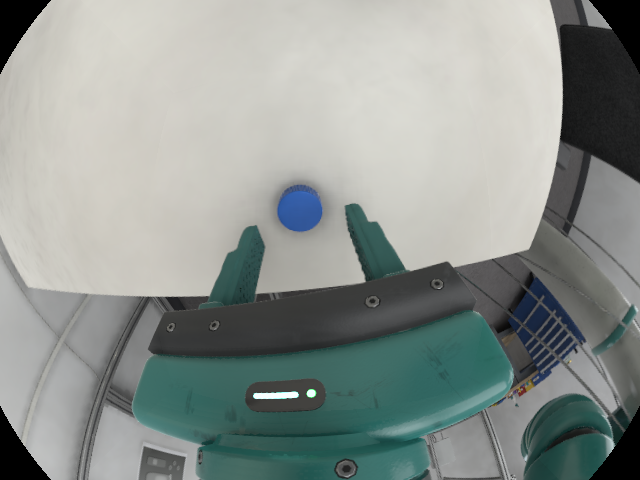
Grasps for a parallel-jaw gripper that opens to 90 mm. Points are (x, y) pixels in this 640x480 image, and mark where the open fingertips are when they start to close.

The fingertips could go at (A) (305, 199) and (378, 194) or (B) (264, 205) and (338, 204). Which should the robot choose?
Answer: B

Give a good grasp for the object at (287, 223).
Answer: [[266, 205], [335, 205]]

